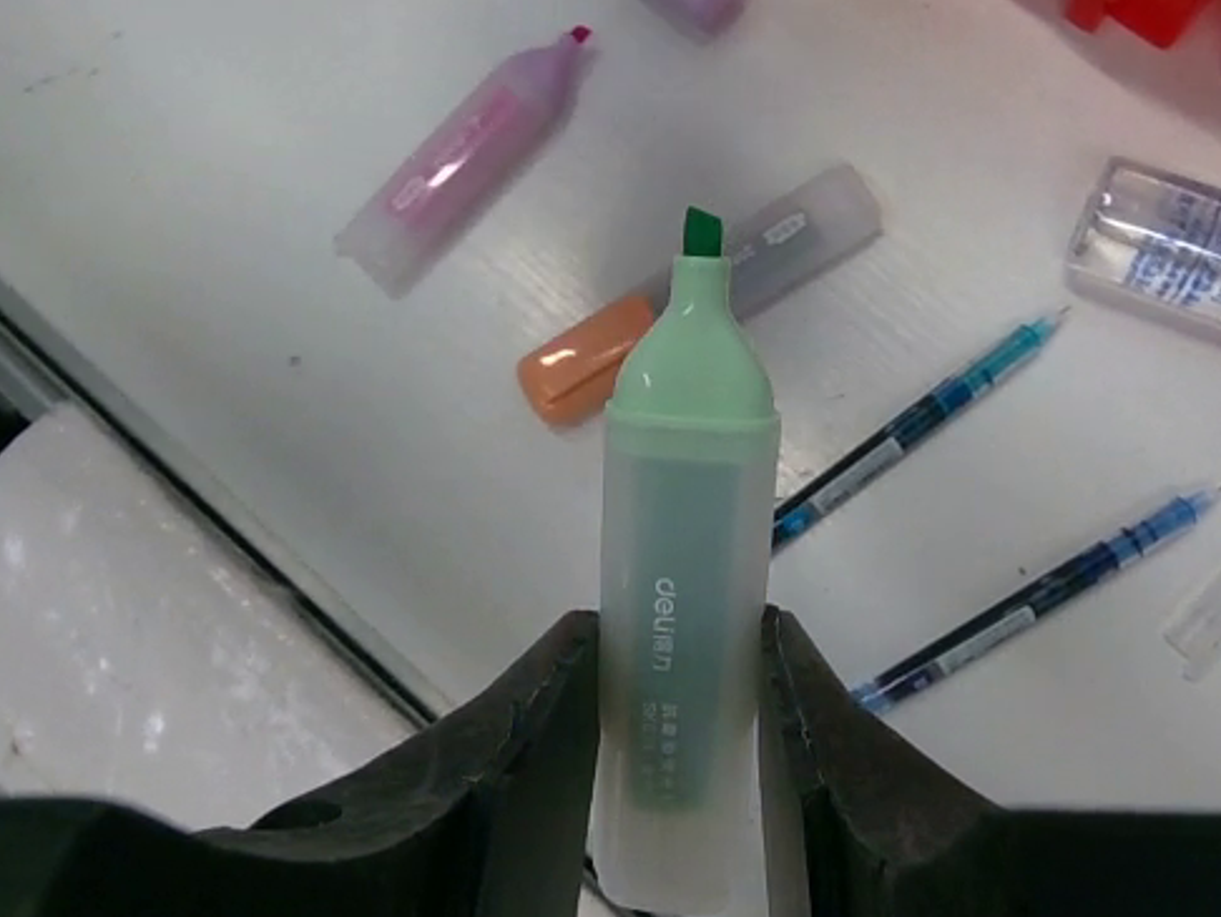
**Can you see the green highlighter? Reply YES or NO.**
YES

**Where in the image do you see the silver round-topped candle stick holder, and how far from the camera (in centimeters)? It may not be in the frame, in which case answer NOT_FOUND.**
NOT_FOUND

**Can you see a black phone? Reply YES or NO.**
NO

